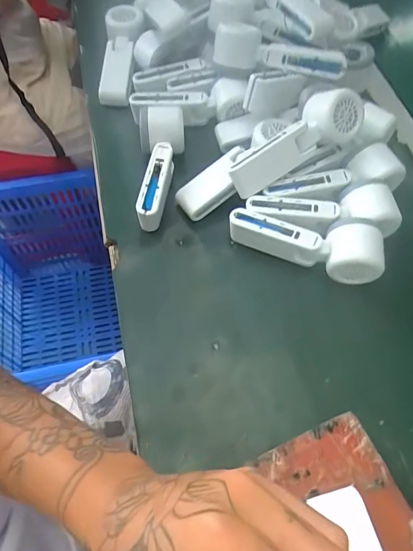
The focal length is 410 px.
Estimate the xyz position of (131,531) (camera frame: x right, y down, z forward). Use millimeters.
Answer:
(-37, 127, 201)

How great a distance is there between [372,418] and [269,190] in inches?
10.18

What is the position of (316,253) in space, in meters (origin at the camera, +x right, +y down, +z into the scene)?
(0.116, -0.023, 0.429)

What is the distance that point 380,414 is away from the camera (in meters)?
0.387

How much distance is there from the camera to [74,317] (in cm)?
121.1

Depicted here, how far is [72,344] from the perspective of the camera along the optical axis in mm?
1181

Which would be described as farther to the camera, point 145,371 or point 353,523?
point 145,371

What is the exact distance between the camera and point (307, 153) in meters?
0.466

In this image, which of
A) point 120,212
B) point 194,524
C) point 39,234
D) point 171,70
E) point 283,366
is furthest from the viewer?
point 39,234

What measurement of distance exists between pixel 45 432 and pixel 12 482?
0.116 feet

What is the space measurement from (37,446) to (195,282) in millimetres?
228

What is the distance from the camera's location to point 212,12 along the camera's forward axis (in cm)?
57.1

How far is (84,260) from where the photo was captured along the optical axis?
4.005 feet

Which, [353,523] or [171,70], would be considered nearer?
[353,523]

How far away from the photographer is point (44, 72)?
0.812m

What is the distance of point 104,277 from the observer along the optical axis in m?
1.257

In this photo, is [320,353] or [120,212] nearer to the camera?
[320,353]

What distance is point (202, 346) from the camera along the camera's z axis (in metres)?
0.417

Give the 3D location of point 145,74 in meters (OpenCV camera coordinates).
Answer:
(-0.083, -0.271, 0.549)

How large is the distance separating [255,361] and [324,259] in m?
0.131

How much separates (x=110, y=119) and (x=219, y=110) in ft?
0.630

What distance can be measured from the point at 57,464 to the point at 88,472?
2.2cm

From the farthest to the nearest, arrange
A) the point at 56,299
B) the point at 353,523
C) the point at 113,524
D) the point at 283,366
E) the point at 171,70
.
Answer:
the point at 56,299 > the point at 171,70 > the point at 283,366 > the point at 353,523 > the point at 113,524
